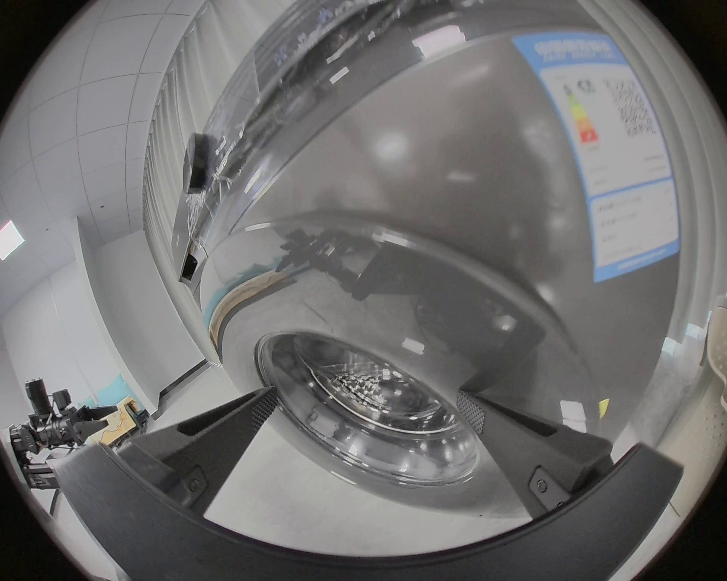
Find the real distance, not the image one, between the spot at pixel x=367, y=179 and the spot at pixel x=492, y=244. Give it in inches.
Approximately 2 inches.
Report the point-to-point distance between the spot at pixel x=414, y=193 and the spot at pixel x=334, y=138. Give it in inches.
About 2 inches, straight-line.
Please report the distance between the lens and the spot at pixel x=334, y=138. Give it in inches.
Around 3 inches.
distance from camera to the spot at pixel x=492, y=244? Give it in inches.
3 inches or so.
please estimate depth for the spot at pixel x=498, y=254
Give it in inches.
I'd say 3 inches.
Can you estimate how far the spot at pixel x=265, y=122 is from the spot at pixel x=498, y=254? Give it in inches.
5 inches
